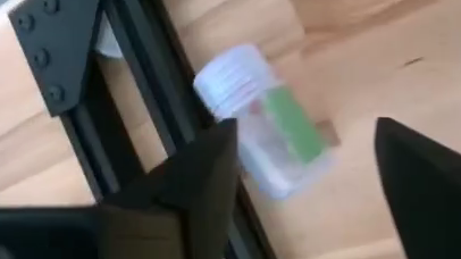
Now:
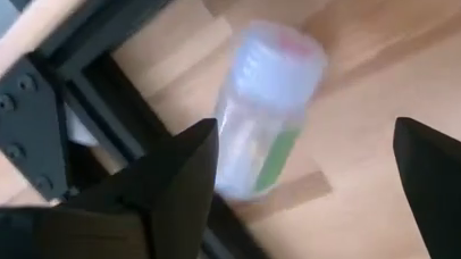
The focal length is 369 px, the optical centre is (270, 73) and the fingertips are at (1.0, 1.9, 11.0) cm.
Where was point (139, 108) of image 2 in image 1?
[169, 34]
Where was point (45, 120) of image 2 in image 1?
[81, 27]
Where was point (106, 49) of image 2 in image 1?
out of view
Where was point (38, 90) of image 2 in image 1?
out of view
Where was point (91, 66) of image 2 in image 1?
out of view
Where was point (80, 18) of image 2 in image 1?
out of view
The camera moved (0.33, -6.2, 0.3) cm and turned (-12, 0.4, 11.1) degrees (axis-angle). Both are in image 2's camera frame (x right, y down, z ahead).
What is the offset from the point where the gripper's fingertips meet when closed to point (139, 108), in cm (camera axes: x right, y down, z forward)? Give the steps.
Same point in image 1: (169, 34)
Lens distortion: small
With the camera's turn undone = (169, 34) rotated by (12, -0.4, -11.1) degrees = (149, -25)
Disparity in y = -25 - 108 = -133 px
Pixels from centre = -25 - 73 = -98 px
Depth = (focal length · move down - pixels from centre · move ahead) / disparity = (369 · (-6.2) - (-98) · 0.3) / (-133) = (-2287.8 - (-29.4)) / (-133) = -2258.4 / (-133) = 17.0 cm
Right of the camera = (x - centre x) · depth / focal length = (139 - 270) · 17.0 / 369 = -6.0 cm
Down from the camera = (y - centre y) · depth / focal length = (108 - 73) · 17.0 / 369 = 1.6 cm
From the fingertips = (right, down, depth) - fingertips = (-6.0, 1.6, 17.0) - (1.0, 1.9, 11.0) = (-7.0, -0.3, 6.0) cm
Between the fingers? no
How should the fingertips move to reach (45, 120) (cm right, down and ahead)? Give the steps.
Same point in image 1: (81, 27)
Lens distortion: small
With the camera's turn undone = (81, 27) rotated by (12, -0.4, -11.1) degrees = (57, -14)
Disparity in y = -14 - 120 = -134 px
Pixels from centre = -14 - 73 = -87 px
Depth = (focal length · move down - pixels from centre · move ahead) / disparity = (369 · (-6.2) - (-87) · 0.3) / (-134) = (-2287.8 - (-26.1)) / (-134) = -2261.7 / (-134) = 16.9 cm
Right of the camera = (x - centre x) · depth / focal length = (45 - 270) · 16.9 / 369 = -10.3 cm
Down from the camera = (y - centre y) · depth / focal length = (120 - 73) · 16.9 / 369 = 2.2 cm
From the fingertips = (right, down, depth) - fingertips = (-10.3, 2.2, 16.9) - (1.0, 1.9, 11.0) = (-11.3, 0.3, 5.9) cm
Between the fingers? no
